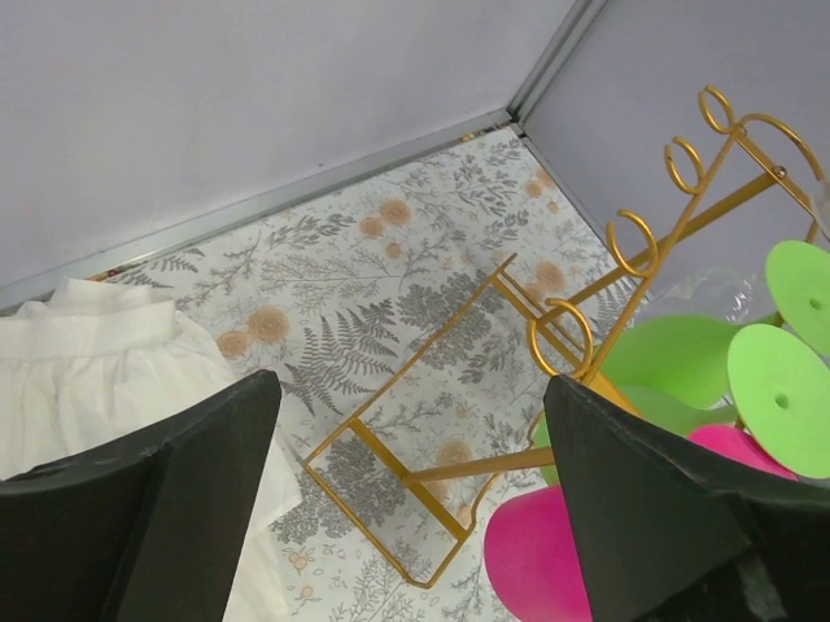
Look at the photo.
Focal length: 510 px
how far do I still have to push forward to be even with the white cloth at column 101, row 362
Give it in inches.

5.9 inches

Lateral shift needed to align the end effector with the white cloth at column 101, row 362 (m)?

0.251 meters to the left

